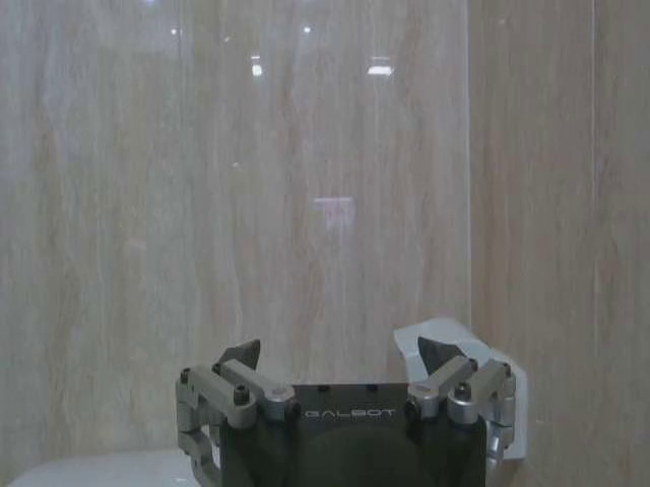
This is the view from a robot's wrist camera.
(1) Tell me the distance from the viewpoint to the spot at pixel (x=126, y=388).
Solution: 52.4 centimetres.
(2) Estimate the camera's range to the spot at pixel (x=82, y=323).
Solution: 52.6 centimetres.
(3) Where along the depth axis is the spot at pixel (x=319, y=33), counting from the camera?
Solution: 54.0 centimetres.
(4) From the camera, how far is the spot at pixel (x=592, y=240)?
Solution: 32.5 centimetres.
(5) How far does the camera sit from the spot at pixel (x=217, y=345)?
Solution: 52.7 centimetres.
